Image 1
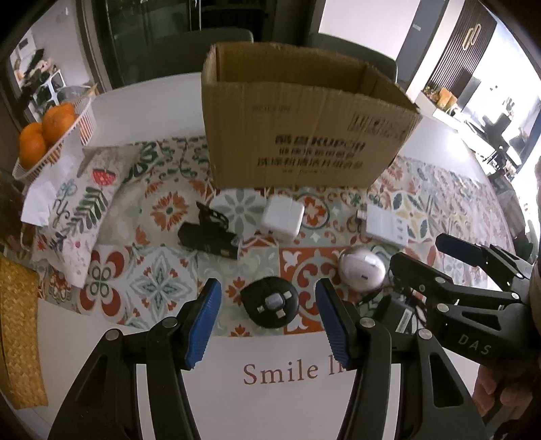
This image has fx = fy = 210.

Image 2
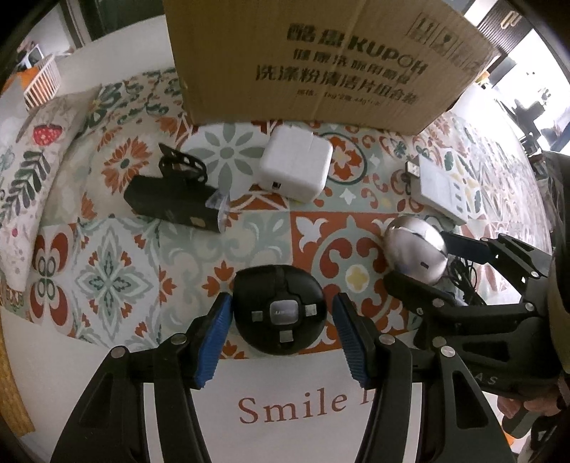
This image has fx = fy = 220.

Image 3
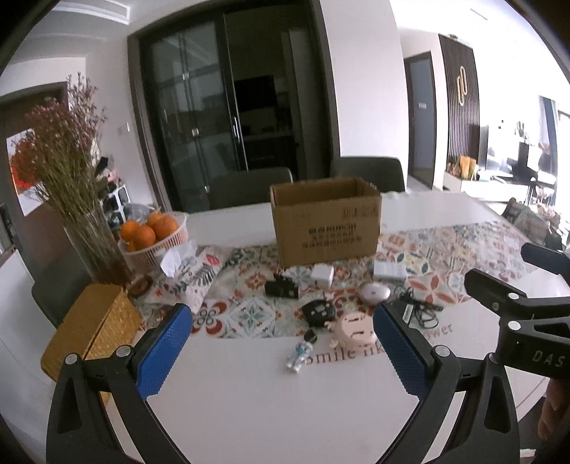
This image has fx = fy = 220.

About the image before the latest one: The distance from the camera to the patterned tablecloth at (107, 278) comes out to 123 mm.
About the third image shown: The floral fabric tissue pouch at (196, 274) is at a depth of 432 mm.
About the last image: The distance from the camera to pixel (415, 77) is 2316 mm.
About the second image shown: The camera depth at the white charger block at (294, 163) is 130 mm.
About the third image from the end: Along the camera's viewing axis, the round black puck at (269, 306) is 188 mm out.
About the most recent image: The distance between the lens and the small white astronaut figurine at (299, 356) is 292 mm.
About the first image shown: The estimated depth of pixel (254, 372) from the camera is 182 mm.
